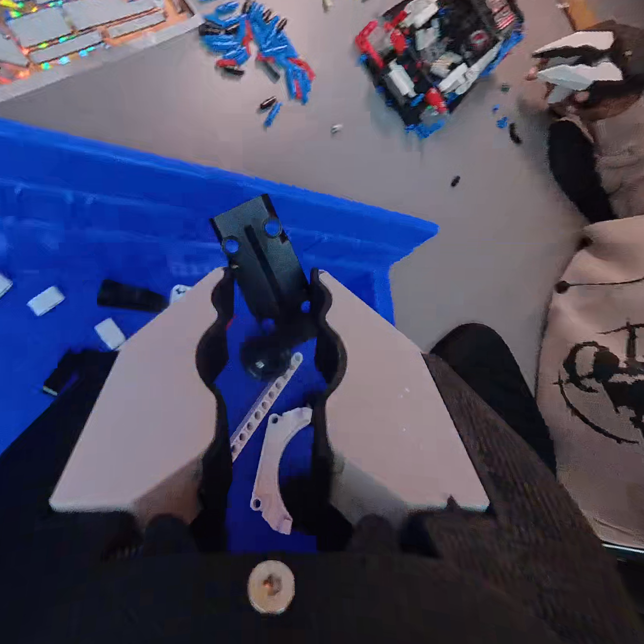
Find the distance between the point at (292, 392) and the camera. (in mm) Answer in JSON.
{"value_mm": 272}
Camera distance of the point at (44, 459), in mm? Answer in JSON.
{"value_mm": 65}
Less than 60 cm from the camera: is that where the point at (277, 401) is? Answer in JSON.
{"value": true}
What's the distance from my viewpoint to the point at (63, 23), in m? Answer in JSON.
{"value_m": 0.215}
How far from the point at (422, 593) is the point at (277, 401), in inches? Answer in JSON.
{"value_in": 8.6}
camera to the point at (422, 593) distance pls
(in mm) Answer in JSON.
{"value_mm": 52}
